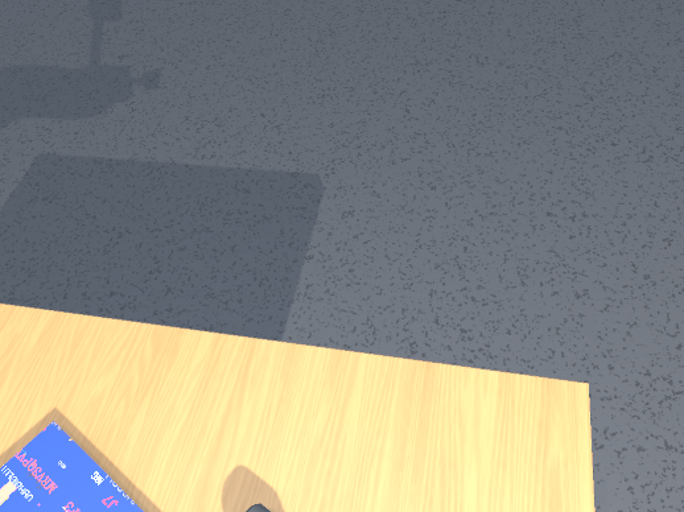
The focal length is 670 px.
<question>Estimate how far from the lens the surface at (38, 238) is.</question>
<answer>1.59 metres</answer>
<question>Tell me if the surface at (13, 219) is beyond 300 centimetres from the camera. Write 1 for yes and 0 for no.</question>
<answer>0</answer>
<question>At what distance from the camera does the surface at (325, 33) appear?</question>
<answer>2.10 metres</answer>
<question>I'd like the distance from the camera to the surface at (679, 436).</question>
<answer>1.20 metres</answer>
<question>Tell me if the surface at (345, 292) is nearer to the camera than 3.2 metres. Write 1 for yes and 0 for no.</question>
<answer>1</answer>
